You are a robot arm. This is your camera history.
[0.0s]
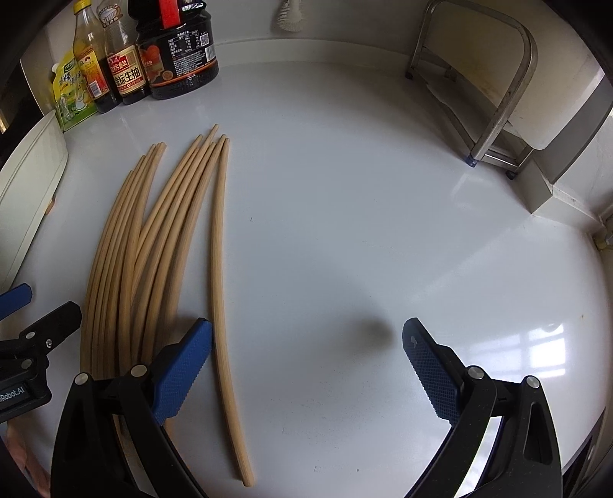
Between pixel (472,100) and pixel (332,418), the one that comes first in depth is pixel (332,418).
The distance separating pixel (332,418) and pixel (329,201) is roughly 12.8cm.
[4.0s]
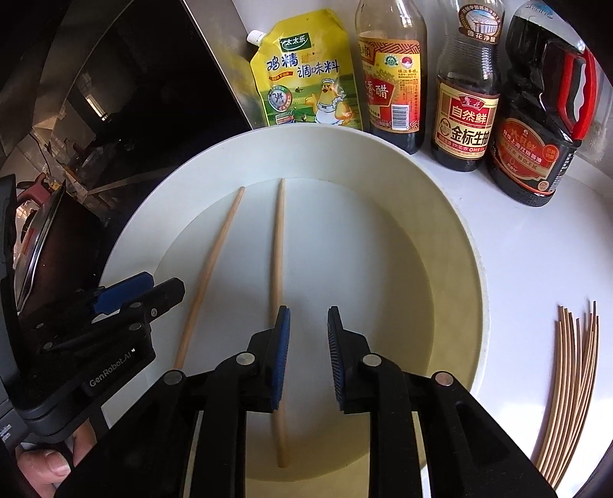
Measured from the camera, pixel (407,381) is 7.2cm away.
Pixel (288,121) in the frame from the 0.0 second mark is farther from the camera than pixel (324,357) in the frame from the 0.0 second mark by 7.2cm.
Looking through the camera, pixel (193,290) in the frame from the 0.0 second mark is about 12.1cm away.
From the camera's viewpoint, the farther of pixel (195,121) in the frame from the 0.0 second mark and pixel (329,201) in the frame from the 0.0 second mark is pixel (195,121) in the frame from the 0.0 second mark.
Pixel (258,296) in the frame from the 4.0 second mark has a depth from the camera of 17.3cm.
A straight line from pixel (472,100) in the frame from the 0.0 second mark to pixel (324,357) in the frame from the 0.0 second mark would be 36.6cm long.
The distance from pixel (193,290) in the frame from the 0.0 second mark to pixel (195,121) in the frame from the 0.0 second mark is 17.4cm.
